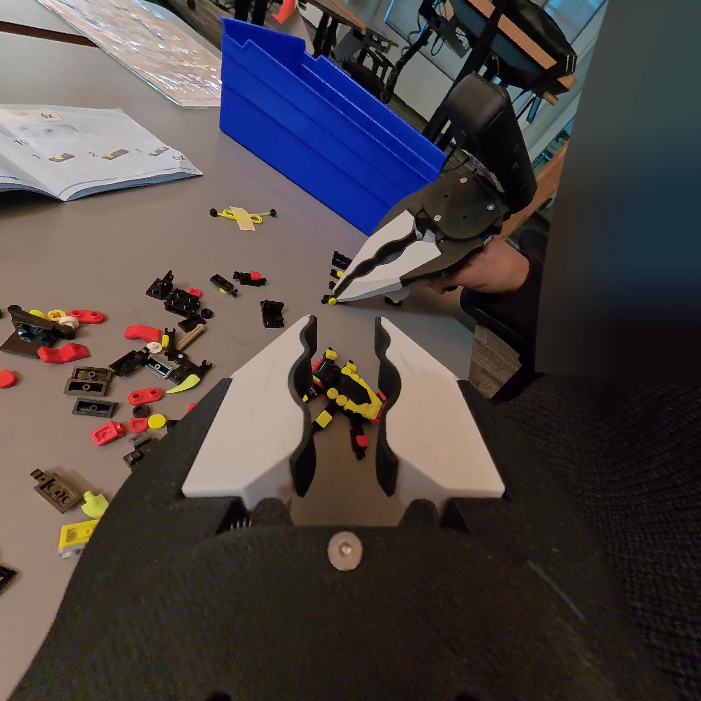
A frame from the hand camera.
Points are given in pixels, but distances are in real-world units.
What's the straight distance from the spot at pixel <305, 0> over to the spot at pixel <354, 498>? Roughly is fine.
about 134 in

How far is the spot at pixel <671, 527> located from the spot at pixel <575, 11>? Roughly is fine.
about 293 in

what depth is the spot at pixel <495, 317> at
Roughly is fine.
about 14 in

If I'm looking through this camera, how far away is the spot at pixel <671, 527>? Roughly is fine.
about 6 in

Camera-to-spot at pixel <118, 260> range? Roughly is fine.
about 8 in

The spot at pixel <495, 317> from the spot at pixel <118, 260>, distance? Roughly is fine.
about 15 in

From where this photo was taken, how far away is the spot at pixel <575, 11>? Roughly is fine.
about 174 in

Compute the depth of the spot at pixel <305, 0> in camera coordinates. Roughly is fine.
about 87 in

